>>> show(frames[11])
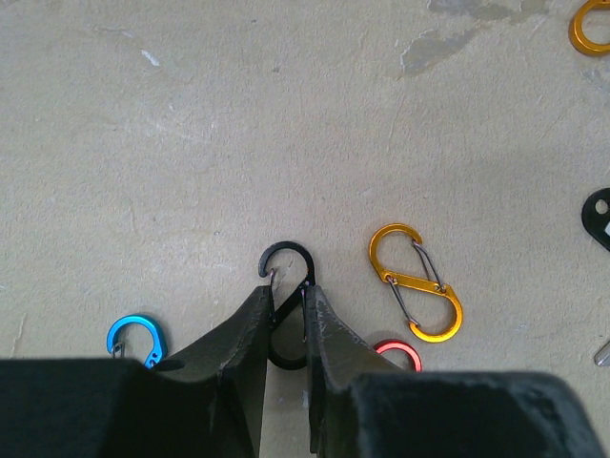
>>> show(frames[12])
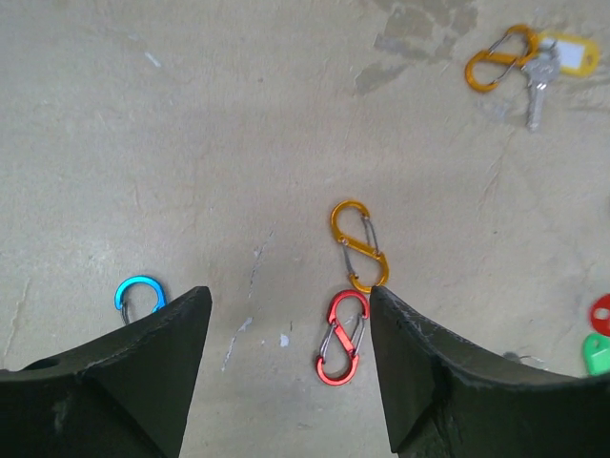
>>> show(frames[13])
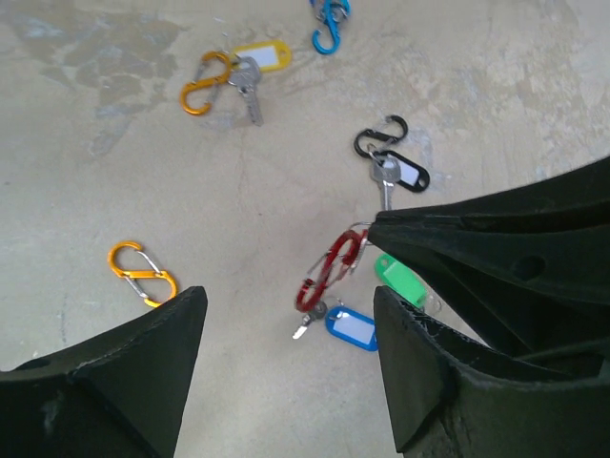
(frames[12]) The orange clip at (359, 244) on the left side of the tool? no
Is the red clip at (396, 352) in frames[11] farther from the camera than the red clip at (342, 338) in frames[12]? no
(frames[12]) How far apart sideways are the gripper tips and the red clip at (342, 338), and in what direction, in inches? right by 1.0
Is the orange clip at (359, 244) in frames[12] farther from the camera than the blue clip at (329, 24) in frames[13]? no
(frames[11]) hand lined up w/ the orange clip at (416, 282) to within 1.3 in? no
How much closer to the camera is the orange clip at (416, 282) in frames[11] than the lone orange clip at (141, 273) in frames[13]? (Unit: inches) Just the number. 3.7
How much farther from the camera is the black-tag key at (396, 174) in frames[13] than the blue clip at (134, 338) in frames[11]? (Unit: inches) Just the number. 5.6
